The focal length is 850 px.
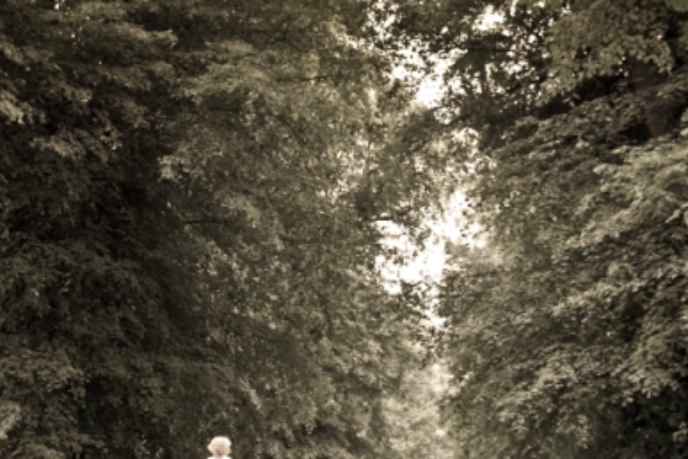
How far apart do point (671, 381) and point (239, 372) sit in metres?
8.16

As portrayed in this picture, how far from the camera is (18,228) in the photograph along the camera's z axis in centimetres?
1565

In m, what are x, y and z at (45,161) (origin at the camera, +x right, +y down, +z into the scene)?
(-5.29, -1.21, 14.81)

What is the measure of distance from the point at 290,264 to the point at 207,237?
174 centimetres

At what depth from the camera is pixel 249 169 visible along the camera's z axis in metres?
15.6

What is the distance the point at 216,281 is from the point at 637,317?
8.09 metres

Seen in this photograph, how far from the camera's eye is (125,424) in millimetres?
15824

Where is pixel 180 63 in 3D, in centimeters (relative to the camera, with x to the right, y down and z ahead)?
(-314, -316, 1622)

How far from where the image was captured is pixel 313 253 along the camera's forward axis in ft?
54.3

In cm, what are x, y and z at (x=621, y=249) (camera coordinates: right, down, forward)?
(444, 34, 1413)

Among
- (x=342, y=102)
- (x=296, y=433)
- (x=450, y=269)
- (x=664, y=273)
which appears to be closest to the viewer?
(x=664, y=273)

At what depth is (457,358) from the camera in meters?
17.1

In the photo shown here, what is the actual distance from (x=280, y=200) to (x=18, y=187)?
474 cm

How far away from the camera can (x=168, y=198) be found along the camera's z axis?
55.3ft

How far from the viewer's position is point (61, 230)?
619 inches

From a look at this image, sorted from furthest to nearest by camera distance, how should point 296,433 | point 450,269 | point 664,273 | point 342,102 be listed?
point 296,433, point 450,269, point 342,102, point 664,273

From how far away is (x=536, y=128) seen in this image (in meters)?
17.1

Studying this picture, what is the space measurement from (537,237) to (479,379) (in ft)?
9.85

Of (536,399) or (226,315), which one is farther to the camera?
(226,315)

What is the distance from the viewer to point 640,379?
516 inches

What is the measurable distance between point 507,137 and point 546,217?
1.94m

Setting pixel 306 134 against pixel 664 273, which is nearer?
pixel 664 273

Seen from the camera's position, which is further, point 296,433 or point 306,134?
point 296,433
